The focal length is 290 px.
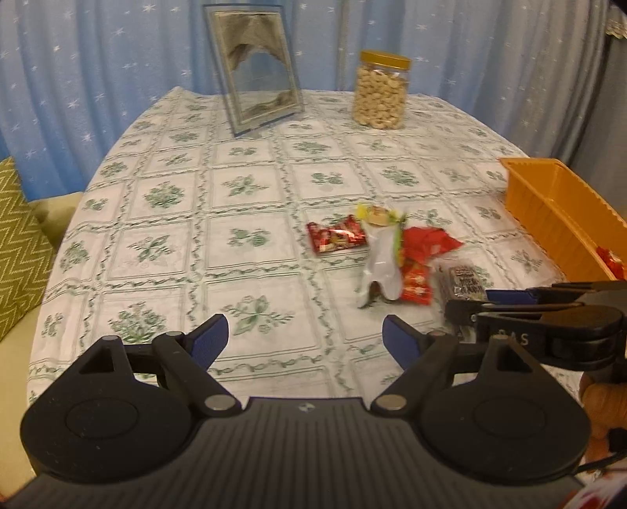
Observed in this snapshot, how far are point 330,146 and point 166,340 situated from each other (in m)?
0.38

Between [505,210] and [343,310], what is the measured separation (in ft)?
0.94

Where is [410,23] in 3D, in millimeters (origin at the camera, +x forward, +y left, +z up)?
(593, -290, 620)

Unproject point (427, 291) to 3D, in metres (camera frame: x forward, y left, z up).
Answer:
(0.221, -0.098, -0.035)

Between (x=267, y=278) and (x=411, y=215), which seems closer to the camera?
(x=267, y=278)

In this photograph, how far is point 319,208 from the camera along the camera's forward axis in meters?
0.31

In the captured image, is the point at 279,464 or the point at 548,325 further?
the point at 548,325

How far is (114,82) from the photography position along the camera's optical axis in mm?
548

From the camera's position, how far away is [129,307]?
208 mm

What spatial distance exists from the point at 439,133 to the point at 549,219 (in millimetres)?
307

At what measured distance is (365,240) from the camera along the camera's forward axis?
265mm

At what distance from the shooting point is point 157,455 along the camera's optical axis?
4.0 centimetres

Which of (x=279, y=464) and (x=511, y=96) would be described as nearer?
(x=279, y=464)

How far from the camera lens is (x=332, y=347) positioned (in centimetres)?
19.8

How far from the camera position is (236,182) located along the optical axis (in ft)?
1.10

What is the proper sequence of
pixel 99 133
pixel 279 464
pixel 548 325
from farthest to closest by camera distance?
1. pixel 99 133
2. pixel 548 325
3. pixel 279 464

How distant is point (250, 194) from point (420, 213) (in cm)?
19.3

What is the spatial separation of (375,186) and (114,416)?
34.3 cm

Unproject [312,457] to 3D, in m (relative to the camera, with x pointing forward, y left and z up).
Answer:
(0.044, -0.001, -0.039)

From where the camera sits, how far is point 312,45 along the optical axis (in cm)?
58.7

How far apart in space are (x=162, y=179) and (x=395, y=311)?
0.31m

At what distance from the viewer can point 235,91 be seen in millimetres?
376

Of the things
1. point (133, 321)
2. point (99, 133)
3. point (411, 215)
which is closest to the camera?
point (133, 321)
